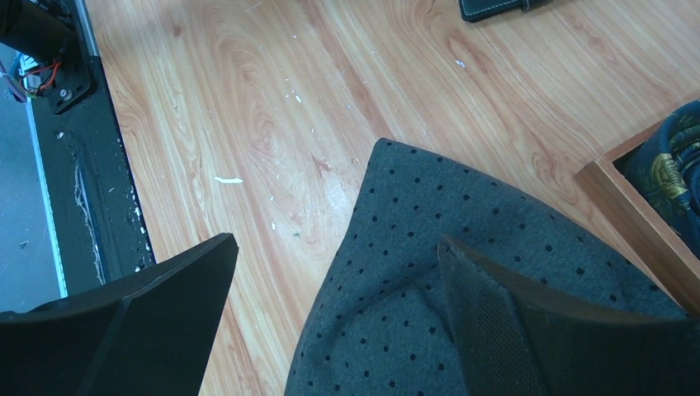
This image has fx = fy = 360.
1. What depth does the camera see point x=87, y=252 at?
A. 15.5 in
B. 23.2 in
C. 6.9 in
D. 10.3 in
A. 15.5 in
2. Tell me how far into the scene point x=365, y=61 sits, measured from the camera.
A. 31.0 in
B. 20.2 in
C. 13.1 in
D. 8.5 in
C. 13.1 in
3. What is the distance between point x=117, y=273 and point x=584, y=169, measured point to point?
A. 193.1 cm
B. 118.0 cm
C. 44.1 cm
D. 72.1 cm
C. 44.1 cm
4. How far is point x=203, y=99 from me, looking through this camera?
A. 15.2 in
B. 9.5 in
A. 15.2 in
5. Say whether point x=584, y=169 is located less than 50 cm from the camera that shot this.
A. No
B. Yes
B. Yes
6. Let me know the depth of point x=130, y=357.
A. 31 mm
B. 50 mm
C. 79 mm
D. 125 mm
C. 79 mm
